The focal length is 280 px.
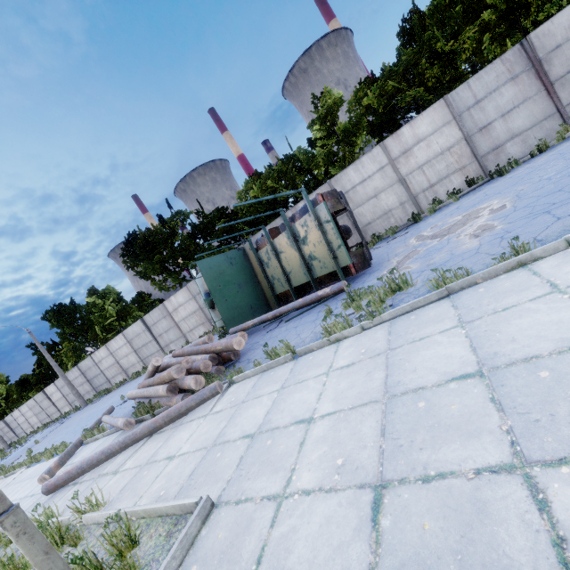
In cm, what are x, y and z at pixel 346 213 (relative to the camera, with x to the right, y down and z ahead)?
(305, -353, 1404)

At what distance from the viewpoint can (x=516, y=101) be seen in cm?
1075

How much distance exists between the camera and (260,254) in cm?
1223

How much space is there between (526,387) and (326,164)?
48.9ft

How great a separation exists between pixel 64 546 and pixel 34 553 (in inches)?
91.2

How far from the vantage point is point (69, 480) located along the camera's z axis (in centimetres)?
711

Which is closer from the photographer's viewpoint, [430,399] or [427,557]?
[427,557]

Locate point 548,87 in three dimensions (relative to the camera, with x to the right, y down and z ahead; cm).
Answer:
(949, -712, 1028)

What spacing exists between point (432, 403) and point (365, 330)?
244cm

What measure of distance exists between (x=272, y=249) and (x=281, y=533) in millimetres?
9439

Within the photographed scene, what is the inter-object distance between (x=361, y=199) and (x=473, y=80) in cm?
592

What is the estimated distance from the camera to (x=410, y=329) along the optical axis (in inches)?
166

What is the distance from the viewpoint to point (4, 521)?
8.54 ft

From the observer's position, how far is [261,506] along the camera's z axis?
2.79 m

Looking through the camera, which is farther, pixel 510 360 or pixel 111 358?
pixel 111 358

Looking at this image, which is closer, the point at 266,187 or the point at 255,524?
the point at 255,524

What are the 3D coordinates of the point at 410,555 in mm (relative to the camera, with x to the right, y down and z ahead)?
(760, 1641, 1730)

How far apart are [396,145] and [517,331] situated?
11834 mm

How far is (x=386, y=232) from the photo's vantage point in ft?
44.0

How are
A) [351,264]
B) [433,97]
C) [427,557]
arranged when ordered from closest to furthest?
[427,557] → [351,264] → [433,97]

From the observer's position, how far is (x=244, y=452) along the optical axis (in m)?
3.82

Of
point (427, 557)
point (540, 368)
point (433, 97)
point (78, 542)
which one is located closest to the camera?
point (427, 557)

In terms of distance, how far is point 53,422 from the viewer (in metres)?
31.3
